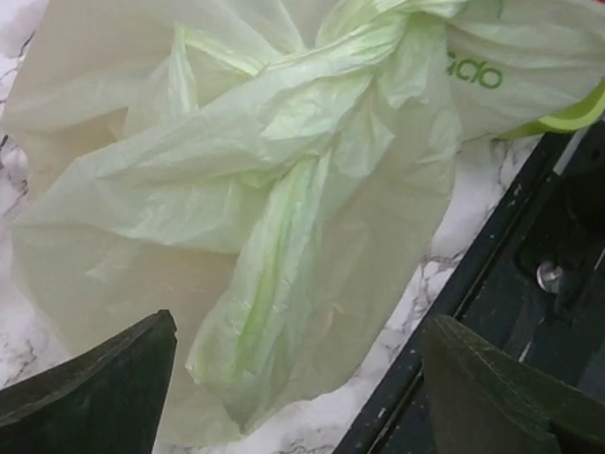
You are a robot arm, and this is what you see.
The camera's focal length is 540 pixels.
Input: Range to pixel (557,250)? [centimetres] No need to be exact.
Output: 47 cm
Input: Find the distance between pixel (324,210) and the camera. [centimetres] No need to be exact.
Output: 16 cm
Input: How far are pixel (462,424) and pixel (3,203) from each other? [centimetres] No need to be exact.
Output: 32 cm
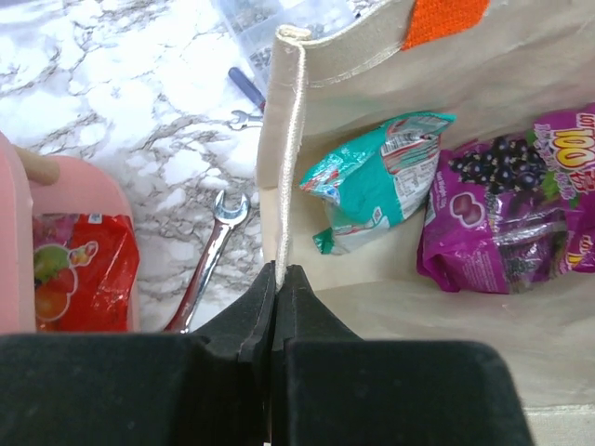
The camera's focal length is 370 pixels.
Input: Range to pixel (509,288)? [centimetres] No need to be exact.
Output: 31 cm
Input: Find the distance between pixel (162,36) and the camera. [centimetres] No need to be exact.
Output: 47 cm
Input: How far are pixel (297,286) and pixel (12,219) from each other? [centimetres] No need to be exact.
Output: 24 cm
